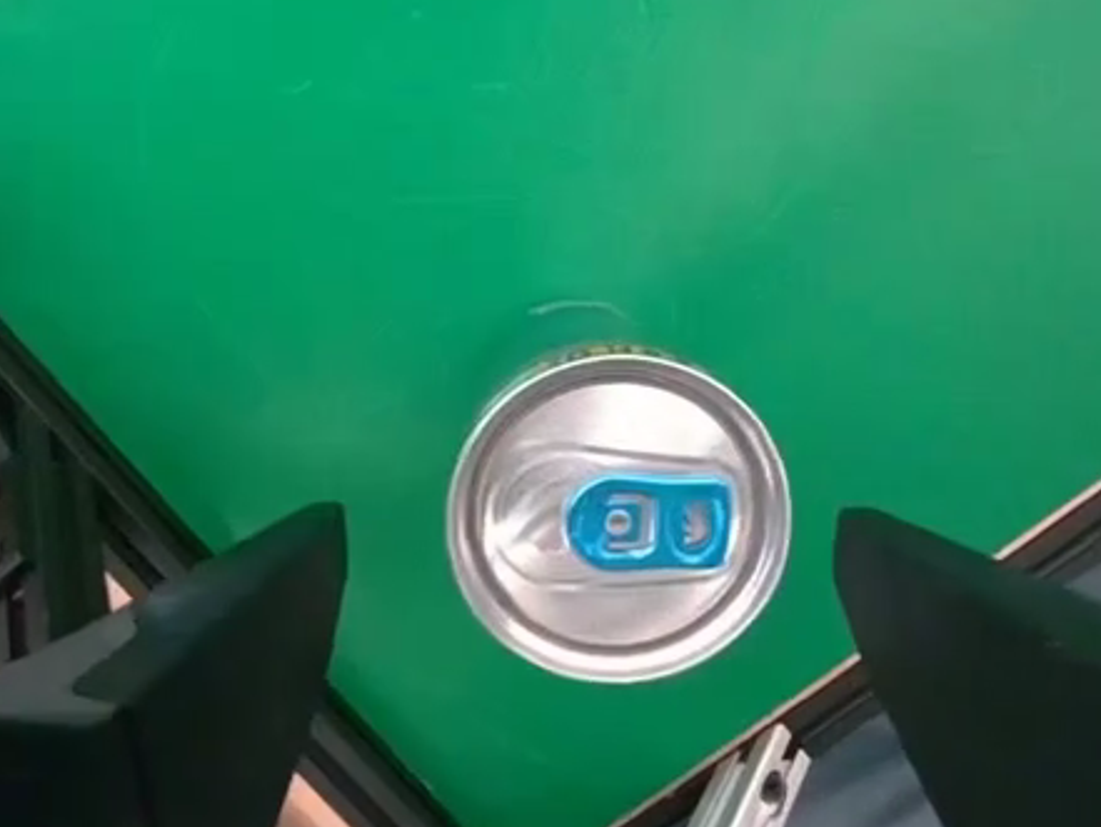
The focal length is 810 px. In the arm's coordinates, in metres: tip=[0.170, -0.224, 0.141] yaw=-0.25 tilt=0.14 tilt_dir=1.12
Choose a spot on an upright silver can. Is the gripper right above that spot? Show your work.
Upright silver can: pixel (620, 518)
Where the gripper would land: (591, 528)
Error right in the picture ≈ 0.004 m
Error up in the picture ≈ 0.001 m
Picture right, in the arm's axes = (cos(yaw), sin(yaw)) = (cos(-0.25), sin(-0.25)) = (0.969, -0.247)
Picture up, in the arm's axes = (-sin(yaw), cos(yaw)) = (0.247, 0.969)
Move = error right · picture right + error up · picture up = 0.004 · (0.969, -0.247) + 0.001 · (0.247, 0.969) = (0.004, 0.000) m
New position = tip + move = (0.170, -0.224) + (0.004, 0.000) = (0.174, -0.224) m
Distance to move = √(0.004² + 0.000²) = 0.004 m
Lined up (within 0.02 m)? 0.004 < 0.02, so yes
